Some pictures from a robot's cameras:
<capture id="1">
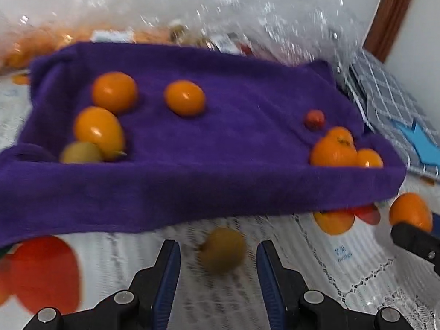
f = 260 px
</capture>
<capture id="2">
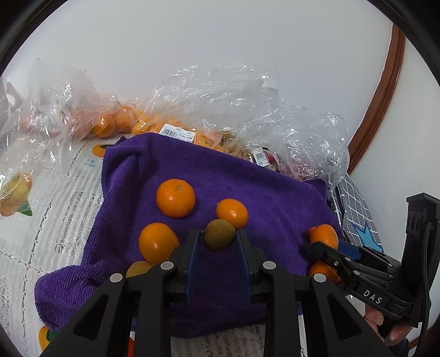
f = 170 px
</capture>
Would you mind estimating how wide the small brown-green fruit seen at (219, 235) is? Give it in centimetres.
Approx. 2.2 cm.
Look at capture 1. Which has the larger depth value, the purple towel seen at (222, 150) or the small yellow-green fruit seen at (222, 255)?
The purple towel.
